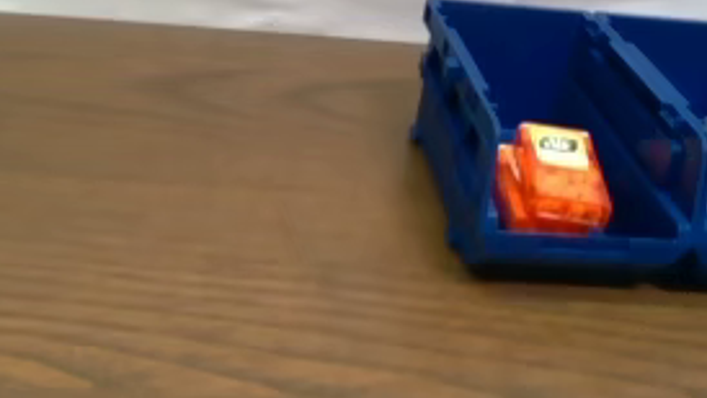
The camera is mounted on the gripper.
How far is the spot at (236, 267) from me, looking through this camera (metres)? The spot at (236, 267) sits about 0.389 m away.
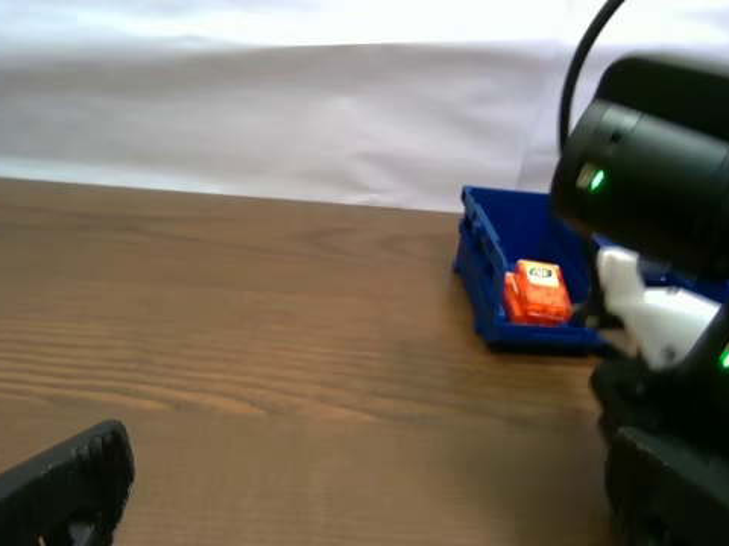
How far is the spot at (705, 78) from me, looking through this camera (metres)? The spot at (705, 78) sits about 0.149 m away.
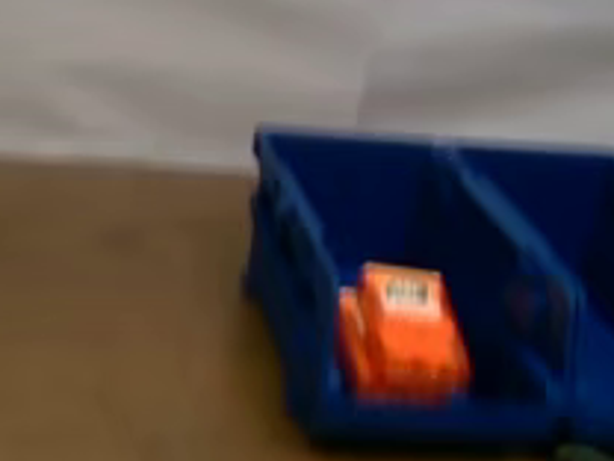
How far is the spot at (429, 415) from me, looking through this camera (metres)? The spot at (429, 415) sits about 0.410 m away.
